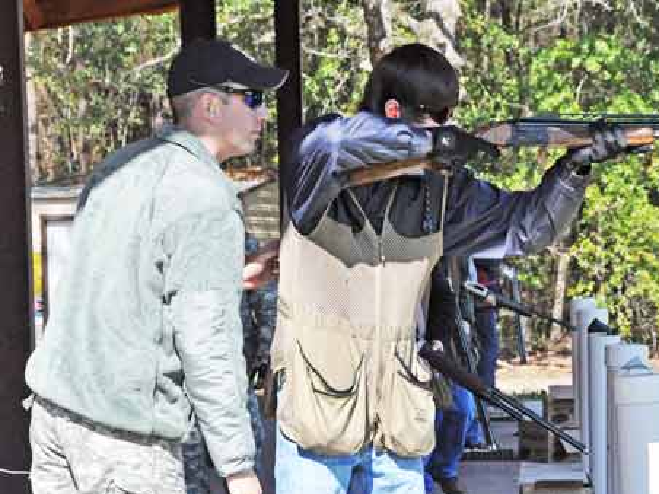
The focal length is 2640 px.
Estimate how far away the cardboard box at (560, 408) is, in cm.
1471.0
